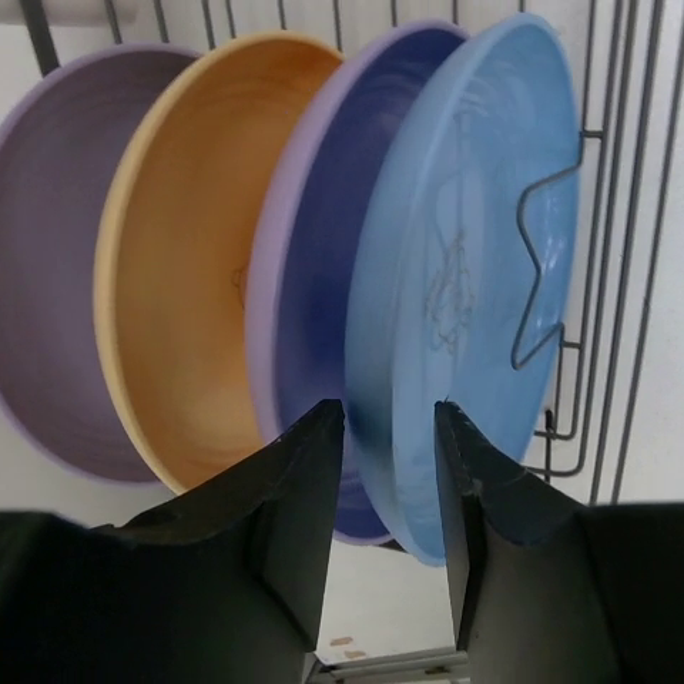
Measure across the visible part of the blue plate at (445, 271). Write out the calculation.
True span: about 16.5 cm
Edge pixels: (425, 561), (486, 30)
Apparent span = sqrt((486 - 425)^2 + (561 - 30)^2) = 534 px
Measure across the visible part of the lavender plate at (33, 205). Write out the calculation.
True span: about 14.6 cm
Edge pixels: (46, 450), (84, 59)
Apparent span = sqrt((84 - 46)^2 + (450 - 59)^2) = 393 px
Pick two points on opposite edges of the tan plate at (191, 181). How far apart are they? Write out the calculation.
True span: about 14.9 cm
Edge pixels: (154, 470), (242, 39)
Apparent span = sqrt((242 - 154)^2 + (470 - 39)^2) = 440 px
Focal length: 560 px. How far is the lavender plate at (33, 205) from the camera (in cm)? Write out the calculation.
Depth = focal length * true span / apparent span = 560 * 14.6 / 393 = 20.8 cm
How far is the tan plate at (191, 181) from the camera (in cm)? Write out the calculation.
Depth = focal length * true span / apparent span = 560 * 14.9 / 440 = 19.0 cm
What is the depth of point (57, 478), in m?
0.53
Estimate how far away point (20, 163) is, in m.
0.19
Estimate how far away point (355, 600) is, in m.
0.50
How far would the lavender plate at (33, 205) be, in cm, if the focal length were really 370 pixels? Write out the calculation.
Depth = focal length * true span / apparent span = 370 * 14.6 / 393 = 13.7 cm
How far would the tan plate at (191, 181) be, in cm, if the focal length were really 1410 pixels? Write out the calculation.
Depth = focal length * true span / apparent span = 1410 * 14.9 / 440 = 47.7 cm
